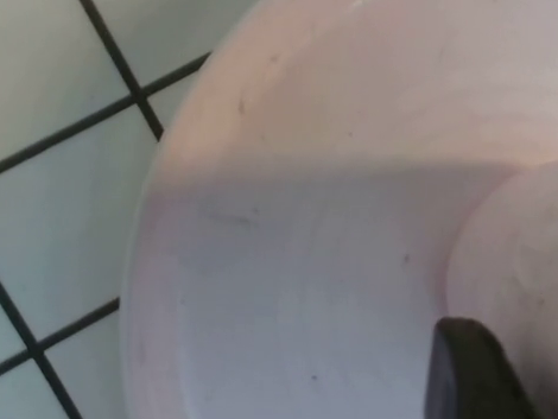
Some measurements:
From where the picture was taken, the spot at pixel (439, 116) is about 18.4 cm away.
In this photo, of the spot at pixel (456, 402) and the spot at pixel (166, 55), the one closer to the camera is the spot at pixel (456, 402).
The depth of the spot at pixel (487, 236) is 17.3 cm.
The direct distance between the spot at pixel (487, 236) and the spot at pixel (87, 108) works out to 10.2 cm.
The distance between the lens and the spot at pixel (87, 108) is 17.7 cm.
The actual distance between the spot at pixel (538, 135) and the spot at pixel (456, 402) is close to 11.6 cm.
